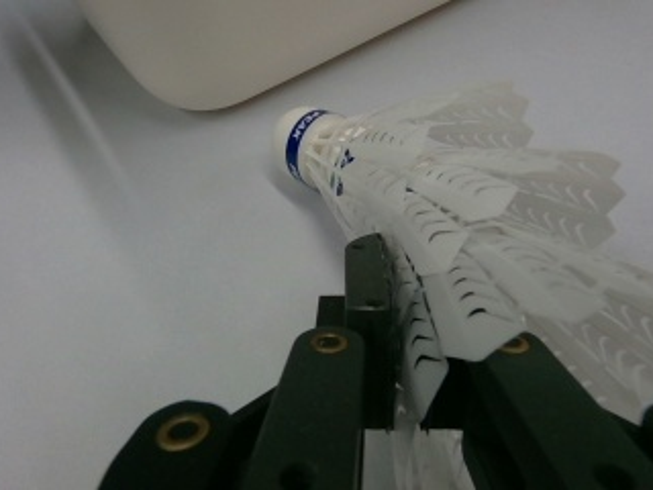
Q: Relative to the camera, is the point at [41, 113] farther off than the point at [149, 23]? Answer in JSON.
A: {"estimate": true}
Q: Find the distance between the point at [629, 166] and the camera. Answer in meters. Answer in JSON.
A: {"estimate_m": 0.148}
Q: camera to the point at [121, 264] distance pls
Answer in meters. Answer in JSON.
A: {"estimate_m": 0.153}
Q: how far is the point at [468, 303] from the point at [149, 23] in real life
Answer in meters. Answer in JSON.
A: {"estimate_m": 0.143}
